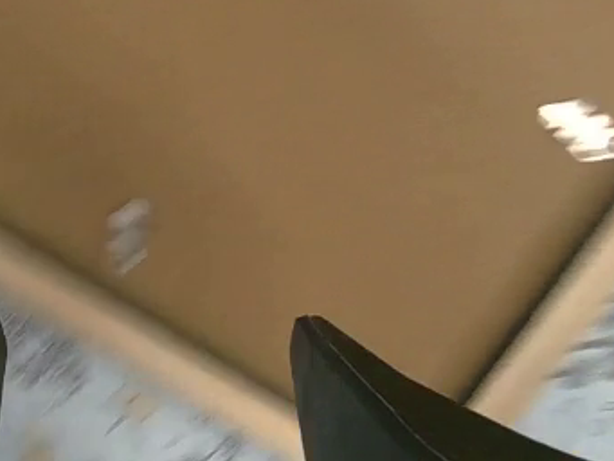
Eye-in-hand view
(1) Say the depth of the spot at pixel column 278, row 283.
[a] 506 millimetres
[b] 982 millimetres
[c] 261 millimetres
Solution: c
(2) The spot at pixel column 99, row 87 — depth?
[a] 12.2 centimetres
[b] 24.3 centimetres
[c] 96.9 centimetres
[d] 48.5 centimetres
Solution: b
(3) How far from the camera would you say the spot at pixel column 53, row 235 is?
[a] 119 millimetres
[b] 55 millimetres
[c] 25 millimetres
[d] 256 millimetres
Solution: d
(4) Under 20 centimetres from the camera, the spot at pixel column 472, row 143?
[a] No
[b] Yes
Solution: a
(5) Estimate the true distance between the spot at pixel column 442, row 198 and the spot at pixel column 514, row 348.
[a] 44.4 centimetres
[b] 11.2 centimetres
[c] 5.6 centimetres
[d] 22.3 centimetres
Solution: c
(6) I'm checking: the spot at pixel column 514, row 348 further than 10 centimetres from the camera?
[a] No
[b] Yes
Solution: b
